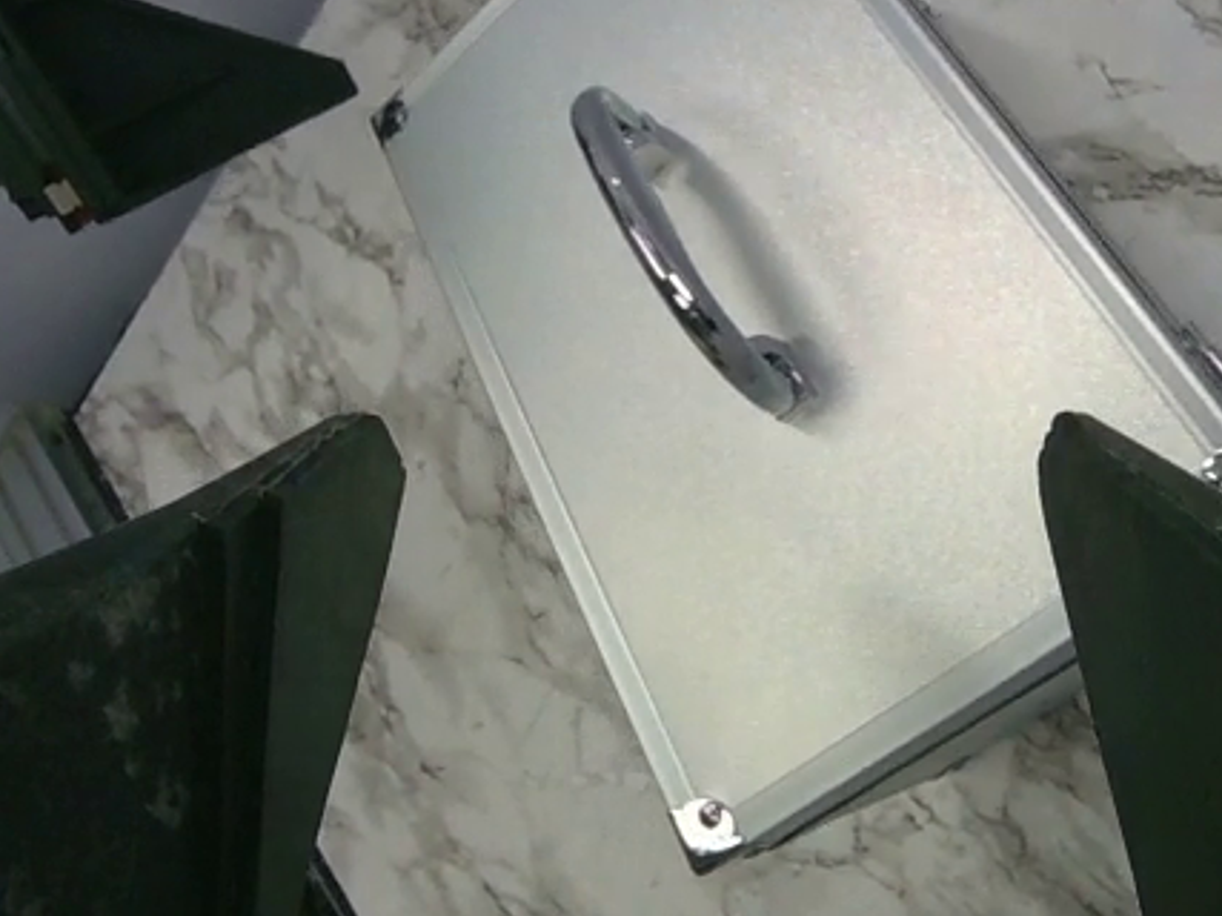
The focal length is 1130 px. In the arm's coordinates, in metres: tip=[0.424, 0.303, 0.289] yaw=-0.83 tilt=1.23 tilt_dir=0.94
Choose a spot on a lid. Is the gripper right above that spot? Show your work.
Lid: at (845, 259)
Spot straight below the gripper: (978, 518)
Error right in the picture ~ -0.029 m
Error up in the picture ~ 0.063 m
Picture right, in the arm's axes = (cos(yaw), sin(yaw)) = (cos(-0.83), sin(-0.83)) = (0.675, -0.738)
Picture up, in the arm's axes = (-sin(yaw), cos(yaw)) = (0.738, 0.675)
Move = error right * picture right + error up * picture up = -0.029 * (0.675, -0.738) + 0.063 * (0.738, 0.675) = (0.027, 0.064) m
New position = tip + move = (0.424, 0.303) + (0.027, 0.064) = (0.451, 0.367) m
Distance to move = sqrt(0.027**2 + 0.064**2) = 0.069 m
Lined up (within 0.02 m)? 0.069 >= 0.02, so no
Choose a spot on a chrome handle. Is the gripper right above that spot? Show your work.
Chrome handle: at (756, 364)
Spot straight below the gripper: (978, 518)
Error right in the picture ~ -0.042 m
Error up in the picture ~ 0.034 m
Picture right, in the arm's axes = (cos(yaw), sin(yaw)) = (cos(-0.83), sin(-0.83)) = (0.675, -0.738)
Picture up, in the arm's axes = (-sin(yaw), cos(yaw)) = (0.738, 0.675)
Move = error right * picture right + error up * picture up = -0.042 * (0.675, -0.738) + 0.034 * (0.738, 0.675) = (-0.003, 0.054) m
New position = tip + move = (0.424, 0.303) + (-0.003, 0.054) = (0.421, 0.357) m
Distance to move = sqrt((-0.003)**2 + 0.054**2) = 0.054 m
Lined up (within 0.02 m)? 0.054 >= 0.02, so no
